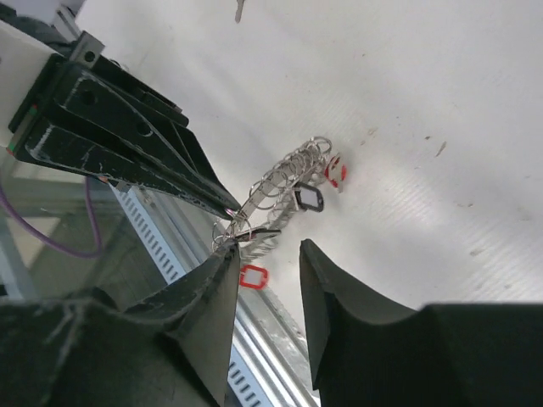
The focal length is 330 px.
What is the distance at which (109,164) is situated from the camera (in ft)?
0.63

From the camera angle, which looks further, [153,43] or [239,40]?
[153,43]

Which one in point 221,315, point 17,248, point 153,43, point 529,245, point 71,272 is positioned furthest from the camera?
point 17,248

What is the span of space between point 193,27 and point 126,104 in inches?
13.06

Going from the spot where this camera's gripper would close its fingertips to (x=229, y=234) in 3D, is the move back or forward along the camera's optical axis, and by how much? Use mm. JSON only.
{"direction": "forward", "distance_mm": 95}

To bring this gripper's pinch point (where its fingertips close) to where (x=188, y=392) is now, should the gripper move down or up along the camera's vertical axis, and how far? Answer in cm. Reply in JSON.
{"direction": "down", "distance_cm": 2.1}

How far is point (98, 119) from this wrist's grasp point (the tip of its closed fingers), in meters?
0.12

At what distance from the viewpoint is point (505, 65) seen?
28.3 centimetres

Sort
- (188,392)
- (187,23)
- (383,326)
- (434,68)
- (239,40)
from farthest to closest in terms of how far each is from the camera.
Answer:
(187,23), (239,40), (434,68), (188,392), (383,326)

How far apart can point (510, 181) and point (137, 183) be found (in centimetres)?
29.6

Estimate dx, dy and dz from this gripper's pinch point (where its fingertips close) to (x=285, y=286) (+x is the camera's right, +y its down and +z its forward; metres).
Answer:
(0.016, 0.074, 0.227)

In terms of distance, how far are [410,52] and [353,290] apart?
12.21 inches

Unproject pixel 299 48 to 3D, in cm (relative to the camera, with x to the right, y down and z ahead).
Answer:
(3.1, -18.0, 37.7)

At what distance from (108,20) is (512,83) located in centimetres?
58.7

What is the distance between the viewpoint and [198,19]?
0.45 meters

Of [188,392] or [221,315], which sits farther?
[221,315]

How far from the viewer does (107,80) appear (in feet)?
0.67

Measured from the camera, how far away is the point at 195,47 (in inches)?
17.77

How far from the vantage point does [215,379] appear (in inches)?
3.33

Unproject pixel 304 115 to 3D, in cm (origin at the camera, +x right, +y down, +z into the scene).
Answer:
(3.5, -10.1, 37.2)

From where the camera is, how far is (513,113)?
10.99 inches

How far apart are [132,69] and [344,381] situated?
562 mm

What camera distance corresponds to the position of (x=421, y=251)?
0.31 metres

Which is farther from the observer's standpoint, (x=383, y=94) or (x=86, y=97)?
(x=383, y=94)

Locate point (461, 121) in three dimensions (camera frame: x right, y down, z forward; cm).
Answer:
(17.1, -7.7, 29.8)

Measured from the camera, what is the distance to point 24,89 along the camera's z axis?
16.8 cm

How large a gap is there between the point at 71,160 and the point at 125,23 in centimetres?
45.2
